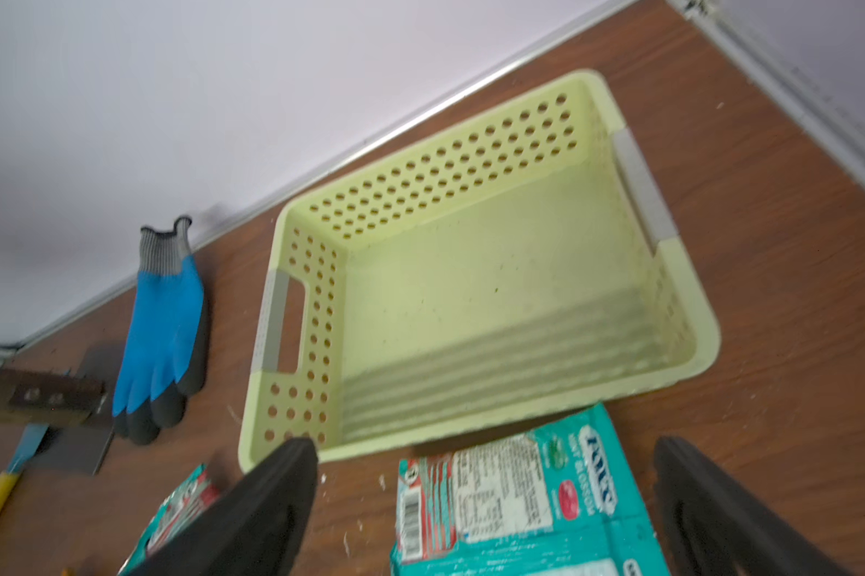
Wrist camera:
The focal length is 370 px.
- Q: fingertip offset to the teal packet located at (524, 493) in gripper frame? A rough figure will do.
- right 34 mm, down 138 mm and forward 78 mm
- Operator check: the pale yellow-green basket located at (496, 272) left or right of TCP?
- right
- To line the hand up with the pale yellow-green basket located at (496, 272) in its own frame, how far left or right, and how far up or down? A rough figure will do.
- right 24 mm and down 74 mm
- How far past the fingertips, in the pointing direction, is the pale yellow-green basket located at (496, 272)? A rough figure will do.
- approx. 223 mm
